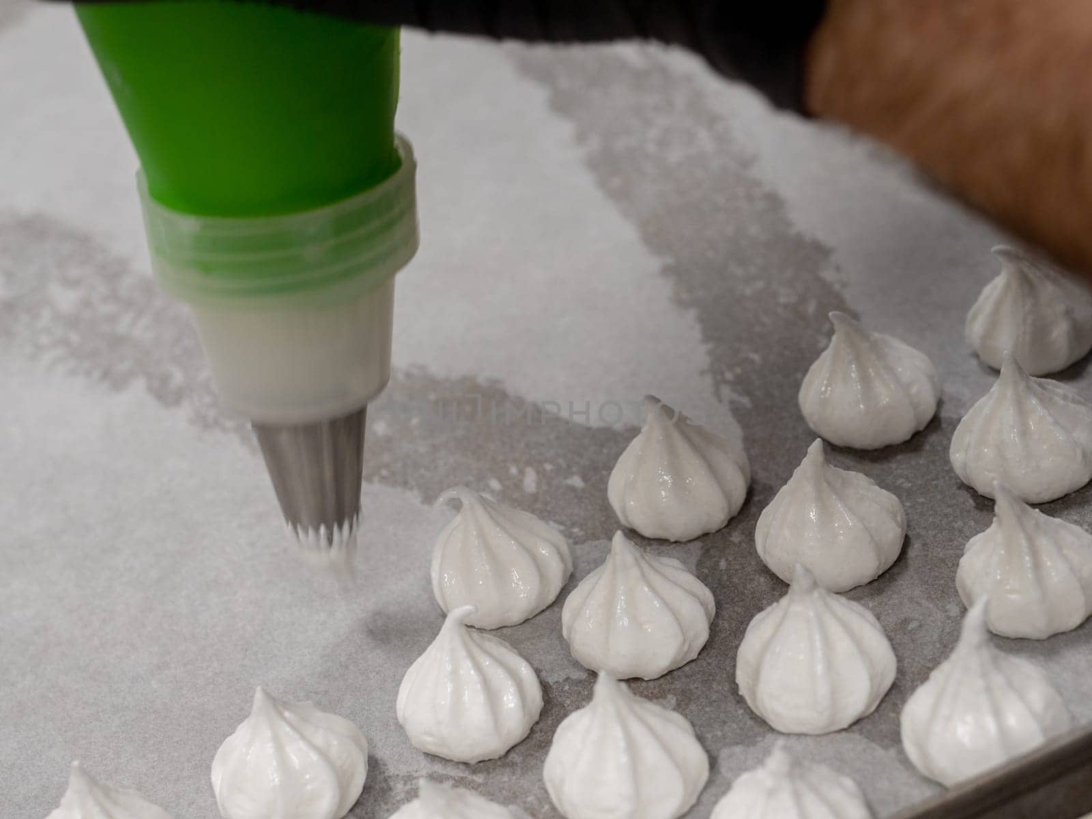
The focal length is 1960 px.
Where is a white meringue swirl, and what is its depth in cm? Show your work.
Location: (980, 709)
Endpoints: (910, 757), (1039, 669)
Size in pixels = sqrt((1039 - 910)^2 + (757 - 669)^2) = 156 px
Real size ≈ 2.9 cm
Distance from the camera = focal length * real size / size in pixels = 1960 * 2.9 / 156 = 36.4 cm
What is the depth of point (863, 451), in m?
0.450
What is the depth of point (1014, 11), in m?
0.272
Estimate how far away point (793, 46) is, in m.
0.286
